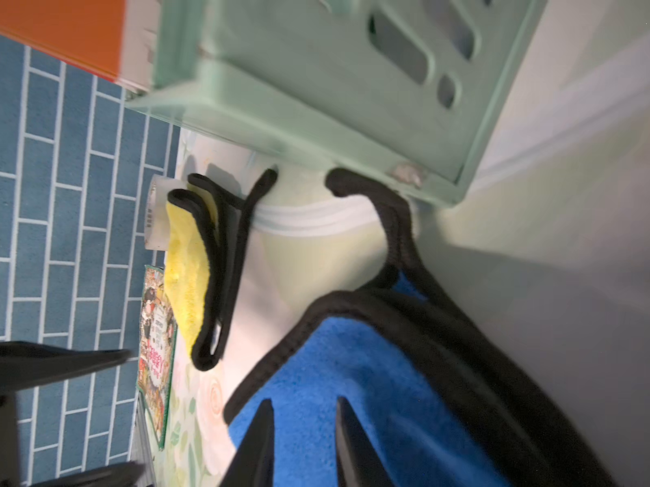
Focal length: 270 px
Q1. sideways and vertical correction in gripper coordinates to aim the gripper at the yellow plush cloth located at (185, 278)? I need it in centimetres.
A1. It's 12.0 cm left and 6.5 cm down in the gripper's frame.

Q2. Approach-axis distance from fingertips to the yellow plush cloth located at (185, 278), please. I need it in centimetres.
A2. Something like 18.5 cm.

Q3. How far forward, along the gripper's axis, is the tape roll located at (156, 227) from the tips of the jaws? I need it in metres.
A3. 0.260 m.

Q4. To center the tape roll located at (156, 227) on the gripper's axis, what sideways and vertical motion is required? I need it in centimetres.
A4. To line the gripper up with the tape roll located at (156, 227) in its own frame, it should move 18.1 cm left and 4.1 cm down.

